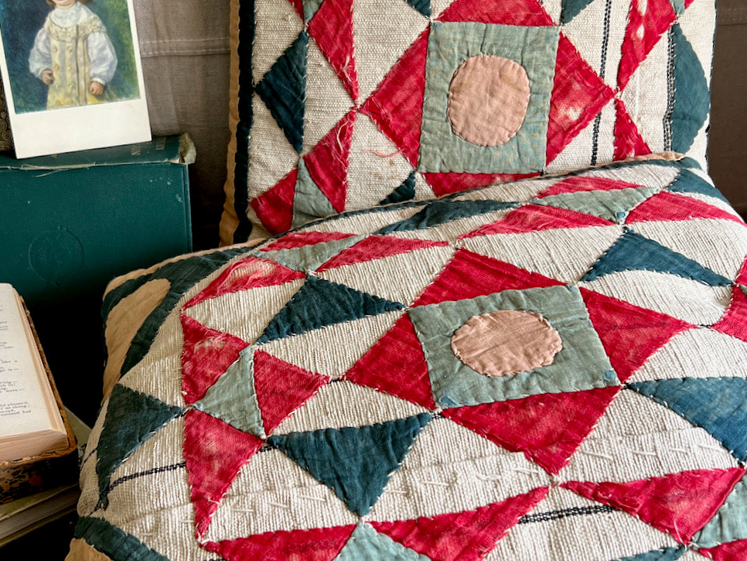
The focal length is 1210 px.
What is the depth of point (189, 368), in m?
0.672
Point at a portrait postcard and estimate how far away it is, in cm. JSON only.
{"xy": [66, 40], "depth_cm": 83.7}
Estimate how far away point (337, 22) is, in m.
0.788
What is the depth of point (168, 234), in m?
0.853
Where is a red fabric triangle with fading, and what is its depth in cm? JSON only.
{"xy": [669, 497], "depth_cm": 59.8}
